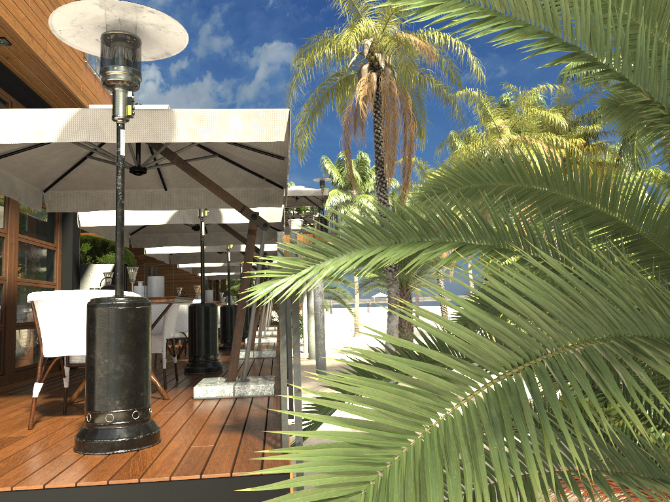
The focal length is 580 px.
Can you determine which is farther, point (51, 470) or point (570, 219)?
point (570, 219)

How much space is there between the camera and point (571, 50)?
2.06m

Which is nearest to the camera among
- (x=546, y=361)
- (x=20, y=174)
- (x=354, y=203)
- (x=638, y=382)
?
(x=546, y=361)

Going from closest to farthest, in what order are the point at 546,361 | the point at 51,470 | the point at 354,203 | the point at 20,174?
1. the point at 546,361
2. the point at 51,470
3. the point at 20,174
4. the point at 354,203

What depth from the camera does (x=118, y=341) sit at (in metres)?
2.77

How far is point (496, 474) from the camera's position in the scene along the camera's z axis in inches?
38.6

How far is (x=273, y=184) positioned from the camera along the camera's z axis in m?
5.84

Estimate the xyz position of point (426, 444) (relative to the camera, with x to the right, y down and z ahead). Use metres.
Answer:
(0.17, 0.38, 1.07)

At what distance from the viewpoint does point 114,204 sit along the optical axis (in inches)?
228

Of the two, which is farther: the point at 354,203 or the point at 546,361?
the point at 354,203

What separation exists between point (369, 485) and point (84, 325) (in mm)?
2819

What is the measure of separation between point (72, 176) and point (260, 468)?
4.15 meters

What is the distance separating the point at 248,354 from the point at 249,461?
6.98 ft

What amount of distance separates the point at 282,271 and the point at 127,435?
107 centimetres

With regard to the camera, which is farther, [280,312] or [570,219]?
[570,219]

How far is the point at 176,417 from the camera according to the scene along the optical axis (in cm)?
354

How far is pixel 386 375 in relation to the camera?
1132 millimetres

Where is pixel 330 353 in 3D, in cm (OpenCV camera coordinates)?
(-26, 596, 3047)

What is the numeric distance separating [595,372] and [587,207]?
7.03 feet

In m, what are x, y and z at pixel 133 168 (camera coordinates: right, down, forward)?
(-1.60, -0.57, 4.59)

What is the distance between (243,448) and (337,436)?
71.2 inches

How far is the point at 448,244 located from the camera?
2415mm

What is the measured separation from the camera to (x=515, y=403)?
1.12m
